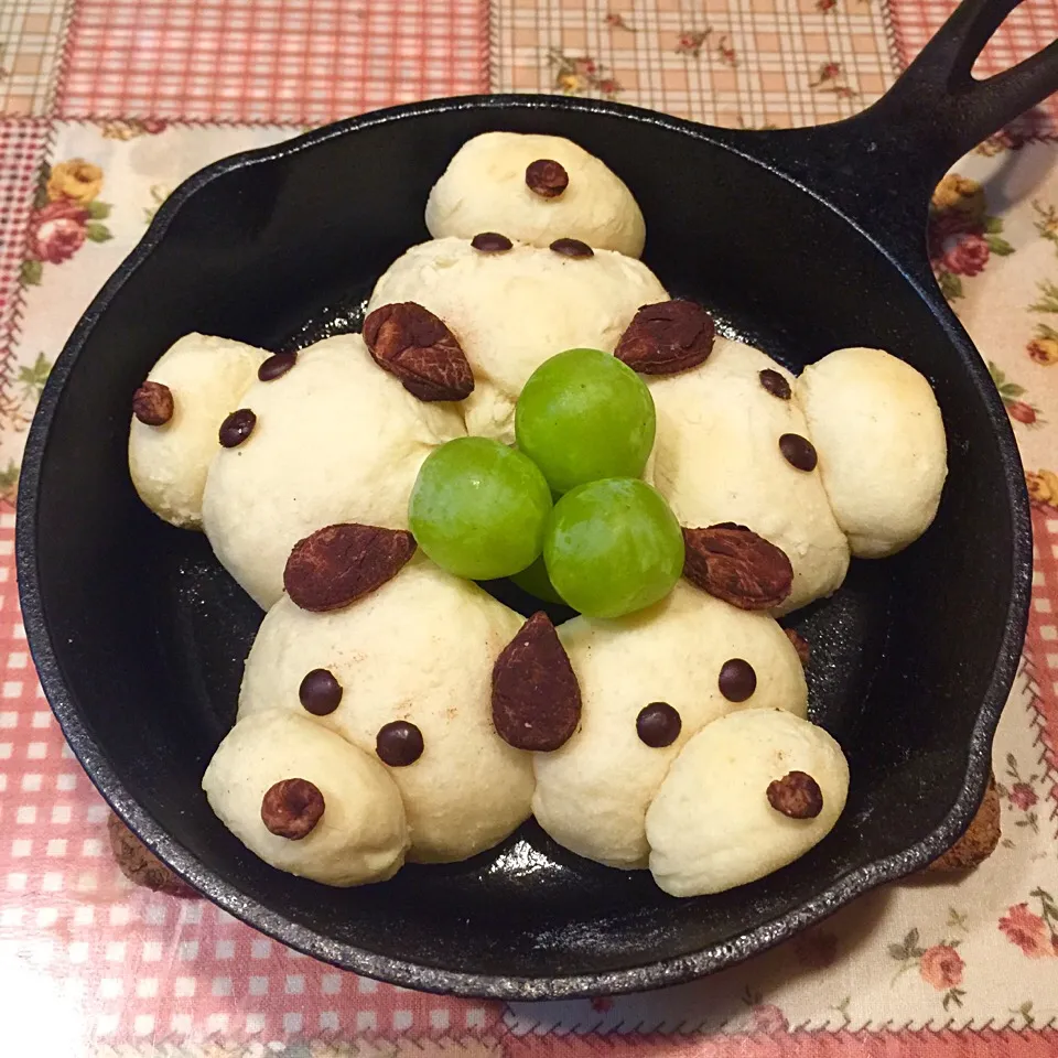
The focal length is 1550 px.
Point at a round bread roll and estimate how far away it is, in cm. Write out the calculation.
Location: (416, 686)
Opposite edges: (288, 597), (519, 822)
Span in the image = sqrt((519 - 288)^2 + (822 - 597)^2) = 322 px
True span: about 6.1 cm
Distance = focal length * true span / span in the image = 1550 * 6.1 / 322 = 29.4 cm
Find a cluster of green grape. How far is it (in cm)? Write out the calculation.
Location: (559, 495)
Opposite edges: (418, 539), (645, 464)
Span in the image = sqrt((645 - 418)^2 + (539 - 464)^2) = 239 px
True span: about 4.4 cm
Distance = focal length * true span / span in the image = 1550 * 4.4 / 239 = 28.5 cm
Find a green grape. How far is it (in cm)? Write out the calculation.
Location: (585, 419)
Opposite edges: (518, 398), (652, 441)
Span in the image = sqrt((652 - 518)^2 + (441 - 398)^2) = 141 px
True span: about 2.6 cm
Distance = focal length * true span / span in the image = 1550 * 2.6 / 141 = 28.6 cm
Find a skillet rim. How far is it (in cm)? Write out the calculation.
Location: (517, 982)
Opposite edges: (23, 527), (1003, 704)
Span in the image = sqrt((1003 - 23)^2 + (704 - 527)^2) = 996 px
True span: about 18.7 cm
Distance = focal length * true span / span in the image = 1550 * 18.7 / 996 = 29.1 cm
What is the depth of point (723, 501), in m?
0.31
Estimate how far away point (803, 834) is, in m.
0.28
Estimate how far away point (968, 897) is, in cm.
33.2
